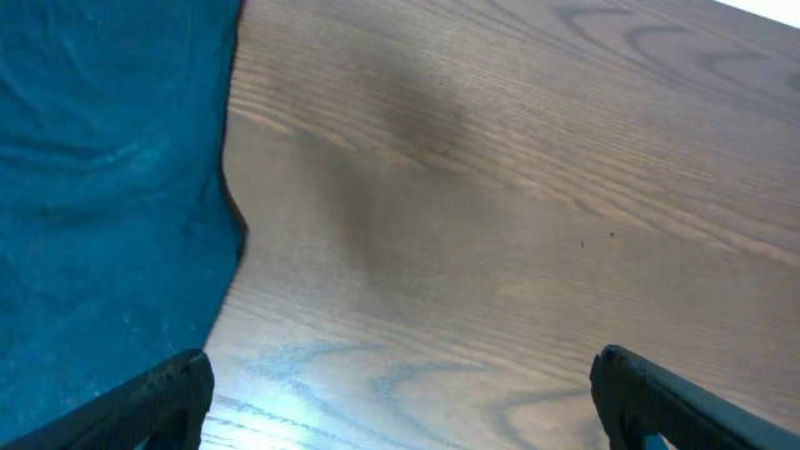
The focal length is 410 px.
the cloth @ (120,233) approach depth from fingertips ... 23.9cm.
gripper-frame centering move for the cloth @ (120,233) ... Left by 24.5cm, down by 8.7cm.
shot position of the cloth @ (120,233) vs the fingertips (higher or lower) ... Higher.
